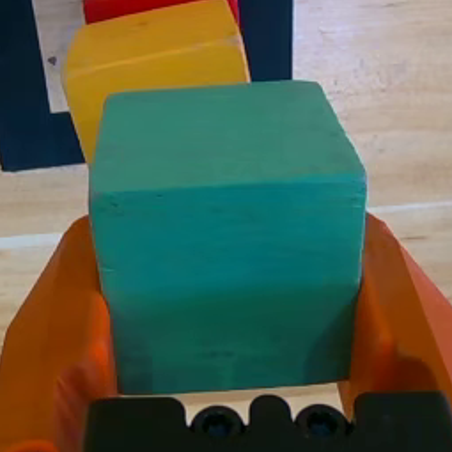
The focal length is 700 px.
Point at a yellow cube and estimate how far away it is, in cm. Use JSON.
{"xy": [187, 45], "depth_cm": 14.8}
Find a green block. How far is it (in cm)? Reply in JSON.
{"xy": [226, 187], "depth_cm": 9.8}
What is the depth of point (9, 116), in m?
0.237
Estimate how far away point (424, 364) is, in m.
0.094
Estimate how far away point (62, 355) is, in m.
0.099
